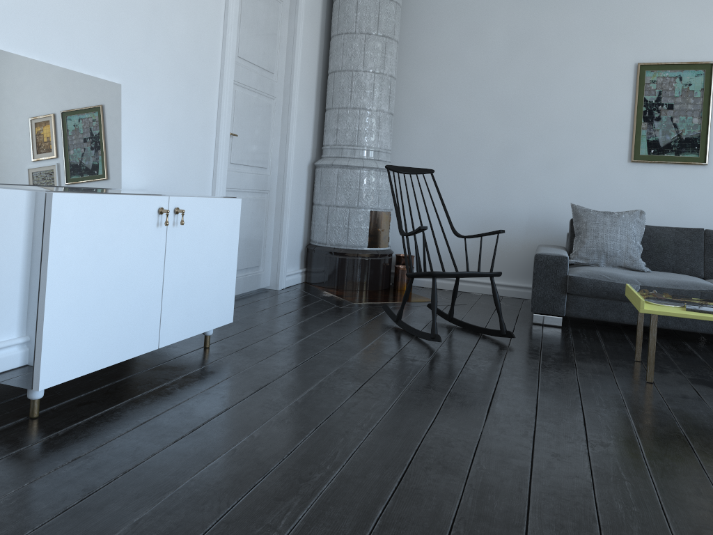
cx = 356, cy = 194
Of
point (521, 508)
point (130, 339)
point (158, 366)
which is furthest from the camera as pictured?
point (158, 366)

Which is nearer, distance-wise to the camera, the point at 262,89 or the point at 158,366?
the point at 158,366

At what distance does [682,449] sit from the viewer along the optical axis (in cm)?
209

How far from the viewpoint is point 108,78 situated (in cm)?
287

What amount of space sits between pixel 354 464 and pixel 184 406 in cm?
71

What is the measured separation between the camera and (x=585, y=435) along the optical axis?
217cm

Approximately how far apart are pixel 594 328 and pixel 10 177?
141 inches

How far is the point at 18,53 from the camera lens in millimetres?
2391

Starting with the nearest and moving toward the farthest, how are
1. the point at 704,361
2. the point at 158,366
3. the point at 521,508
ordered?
the point at 521,508 → the point at 158,366 → the point at 704,361

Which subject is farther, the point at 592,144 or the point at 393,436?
the point at 592,144

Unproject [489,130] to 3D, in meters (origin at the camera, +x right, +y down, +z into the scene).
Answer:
(1.17, -0.56, 5.39)

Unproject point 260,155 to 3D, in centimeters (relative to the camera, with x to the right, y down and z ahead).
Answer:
(-71, -29, 453)

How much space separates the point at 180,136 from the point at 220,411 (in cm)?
178

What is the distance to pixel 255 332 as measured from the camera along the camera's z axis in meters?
3.35

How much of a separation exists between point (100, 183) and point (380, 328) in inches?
70.7

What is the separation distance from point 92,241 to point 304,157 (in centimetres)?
320

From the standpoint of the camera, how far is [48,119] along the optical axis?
2517 millimetres

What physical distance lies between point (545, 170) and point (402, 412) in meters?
3.46

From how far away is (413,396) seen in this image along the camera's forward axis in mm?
2454

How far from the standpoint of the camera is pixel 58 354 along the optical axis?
1949mm

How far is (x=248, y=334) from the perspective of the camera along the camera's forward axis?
10.8ft

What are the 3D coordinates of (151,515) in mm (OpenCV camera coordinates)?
(-485, 760, 1451)

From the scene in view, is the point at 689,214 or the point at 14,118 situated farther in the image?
the point at 689,214
